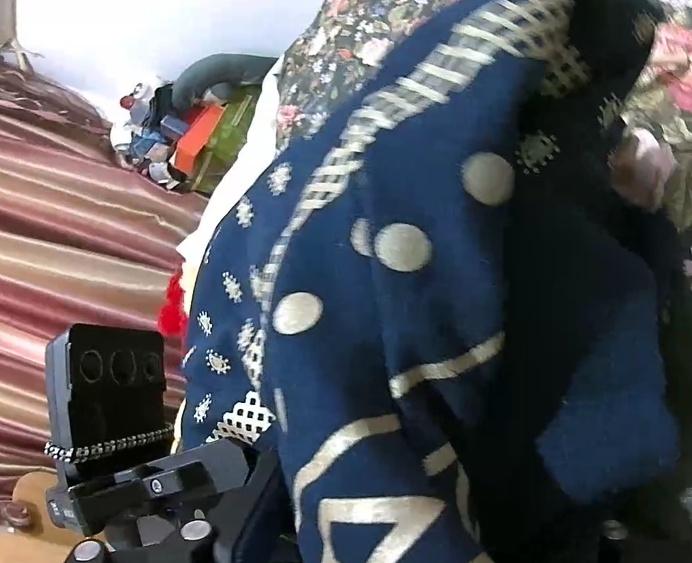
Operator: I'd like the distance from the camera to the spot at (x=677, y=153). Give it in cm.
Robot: Approximately 10.2 centimetres.
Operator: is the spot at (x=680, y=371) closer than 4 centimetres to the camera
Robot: No.
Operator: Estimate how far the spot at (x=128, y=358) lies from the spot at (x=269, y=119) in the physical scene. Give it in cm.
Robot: They're about 60.6 centimetres apart.
